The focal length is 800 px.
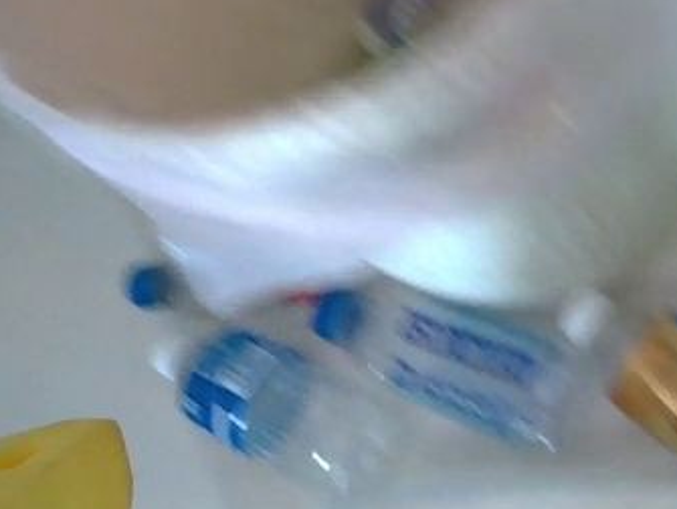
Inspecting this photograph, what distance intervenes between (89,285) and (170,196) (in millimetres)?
408

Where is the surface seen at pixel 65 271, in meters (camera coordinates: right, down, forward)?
(-0.203, 0.011, 0.631)

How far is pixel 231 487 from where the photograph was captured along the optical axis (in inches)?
20.15

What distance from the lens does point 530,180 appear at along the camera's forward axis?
0.742ft

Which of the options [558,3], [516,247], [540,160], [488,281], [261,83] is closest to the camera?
[558,3]

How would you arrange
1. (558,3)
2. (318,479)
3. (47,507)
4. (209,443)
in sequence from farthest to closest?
1. (209,443)
2. (318,479)
3. (558,3)
4. (47,507)

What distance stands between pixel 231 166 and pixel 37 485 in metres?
0.131

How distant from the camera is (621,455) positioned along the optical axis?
408 mm

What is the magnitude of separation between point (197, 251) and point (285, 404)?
221mm

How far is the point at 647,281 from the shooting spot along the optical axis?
1.390 ft

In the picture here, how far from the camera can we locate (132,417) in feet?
1.837

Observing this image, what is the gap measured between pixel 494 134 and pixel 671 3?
0.055m

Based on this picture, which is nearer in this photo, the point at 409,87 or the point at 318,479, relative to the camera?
the point at 409,87

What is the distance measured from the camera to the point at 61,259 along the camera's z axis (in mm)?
637

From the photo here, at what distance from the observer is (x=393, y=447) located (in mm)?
469

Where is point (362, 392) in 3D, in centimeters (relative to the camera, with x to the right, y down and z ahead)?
(1.6, 8.2, 48.8)

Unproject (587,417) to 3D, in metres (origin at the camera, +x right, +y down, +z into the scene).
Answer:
(0.133, 0.087, 0.421)

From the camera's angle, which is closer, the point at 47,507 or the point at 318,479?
the point at 47,507

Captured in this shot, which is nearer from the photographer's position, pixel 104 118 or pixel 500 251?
pixel 104 118

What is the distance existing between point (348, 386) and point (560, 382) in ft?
0.492

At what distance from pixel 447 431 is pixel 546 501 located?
67 millimetres

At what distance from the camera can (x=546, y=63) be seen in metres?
0.184

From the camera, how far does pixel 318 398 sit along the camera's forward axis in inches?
19.70
